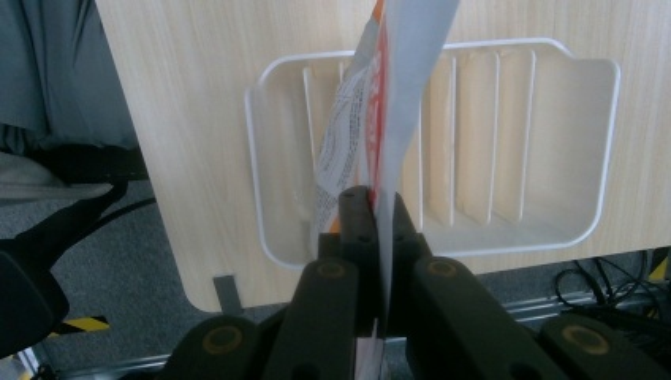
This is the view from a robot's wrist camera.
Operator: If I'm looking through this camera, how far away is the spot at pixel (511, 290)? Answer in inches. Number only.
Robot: 42.3
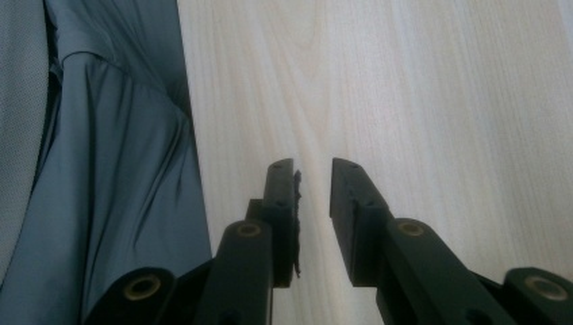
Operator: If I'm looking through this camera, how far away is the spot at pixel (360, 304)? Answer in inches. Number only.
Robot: 5.4
